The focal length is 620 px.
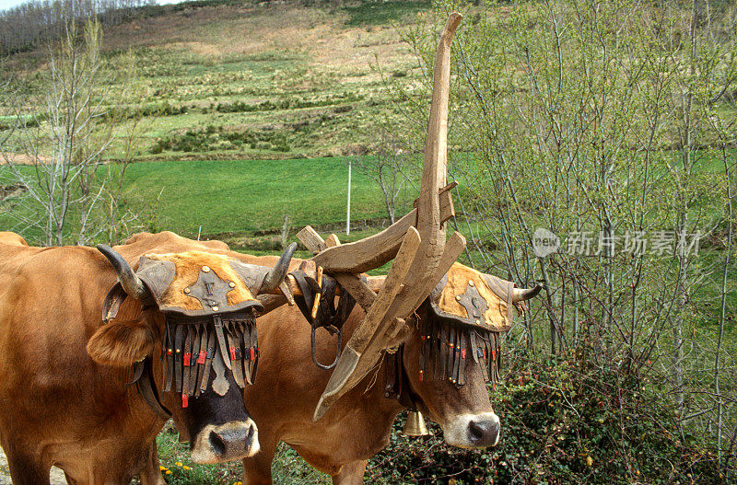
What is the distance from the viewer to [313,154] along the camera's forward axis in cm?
3728

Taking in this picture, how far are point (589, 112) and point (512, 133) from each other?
3.13ft

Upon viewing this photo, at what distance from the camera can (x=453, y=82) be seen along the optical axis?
793cm

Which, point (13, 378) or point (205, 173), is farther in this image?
point (205, 173)

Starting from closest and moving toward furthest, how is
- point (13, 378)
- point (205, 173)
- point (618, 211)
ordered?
point (13, 378)
point (618, 211)
point (205, 173)

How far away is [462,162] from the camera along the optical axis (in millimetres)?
8695

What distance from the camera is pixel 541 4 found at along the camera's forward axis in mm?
7926

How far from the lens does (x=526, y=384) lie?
6.70 metres

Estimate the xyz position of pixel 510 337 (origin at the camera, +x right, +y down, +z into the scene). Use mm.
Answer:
(1820, 1213, 7910)

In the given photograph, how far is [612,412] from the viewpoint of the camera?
20.3 ft

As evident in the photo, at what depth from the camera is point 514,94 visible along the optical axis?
8.06m

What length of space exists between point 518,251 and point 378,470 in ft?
12.3

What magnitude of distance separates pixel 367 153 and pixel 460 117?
81.6 ft

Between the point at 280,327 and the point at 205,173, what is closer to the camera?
the point at 280,327

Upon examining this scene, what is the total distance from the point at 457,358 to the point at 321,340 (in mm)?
1030

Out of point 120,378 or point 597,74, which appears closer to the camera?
point 120,378

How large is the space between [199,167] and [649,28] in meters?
29.0

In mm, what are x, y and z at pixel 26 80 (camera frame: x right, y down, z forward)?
(-12170, -5765, 22000)

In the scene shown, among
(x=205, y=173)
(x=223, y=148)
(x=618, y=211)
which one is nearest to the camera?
(x=618, y=211)

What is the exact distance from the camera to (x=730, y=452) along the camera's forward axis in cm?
573

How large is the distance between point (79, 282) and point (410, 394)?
2.17 meters

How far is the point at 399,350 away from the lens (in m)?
3.95

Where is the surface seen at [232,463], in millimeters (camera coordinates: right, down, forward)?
(-1355, 2204, 6168)
